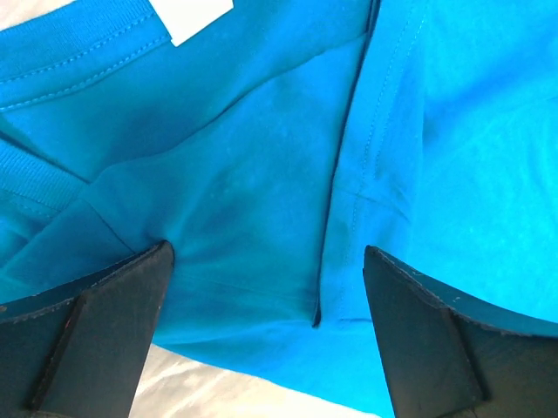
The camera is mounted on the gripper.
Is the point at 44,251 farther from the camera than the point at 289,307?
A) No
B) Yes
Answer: A)
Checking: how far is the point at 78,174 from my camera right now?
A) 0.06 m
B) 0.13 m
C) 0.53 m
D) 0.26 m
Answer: B)
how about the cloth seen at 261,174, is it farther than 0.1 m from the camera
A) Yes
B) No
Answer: A)
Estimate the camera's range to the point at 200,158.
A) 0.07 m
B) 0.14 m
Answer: B)
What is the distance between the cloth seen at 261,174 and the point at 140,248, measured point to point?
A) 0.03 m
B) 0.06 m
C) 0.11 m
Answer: B)
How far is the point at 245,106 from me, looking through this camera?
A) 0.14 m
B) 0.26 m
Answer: A)
